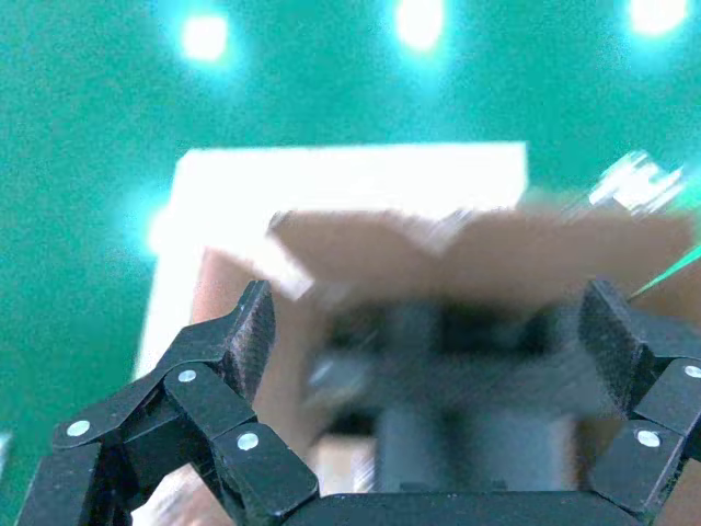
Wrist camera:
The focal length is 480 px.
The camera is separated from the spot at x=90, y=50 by 0.55 metres.
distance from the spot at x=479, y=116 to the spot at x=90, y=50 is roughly 0.43 metres
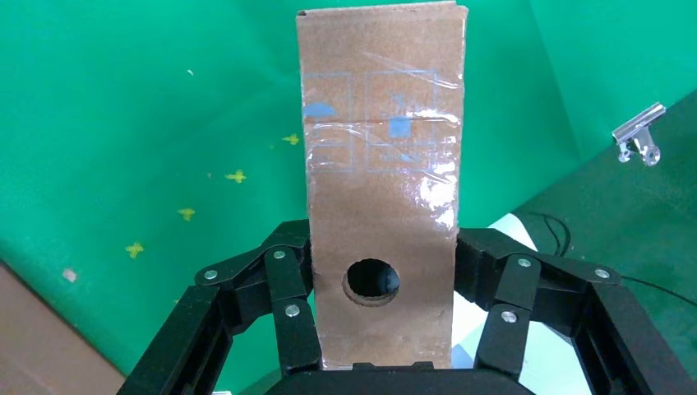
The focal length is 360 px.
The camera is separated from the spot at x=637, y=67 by 0.42 metres.
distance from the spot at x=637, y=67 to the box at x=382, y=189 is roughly 0.46 metres
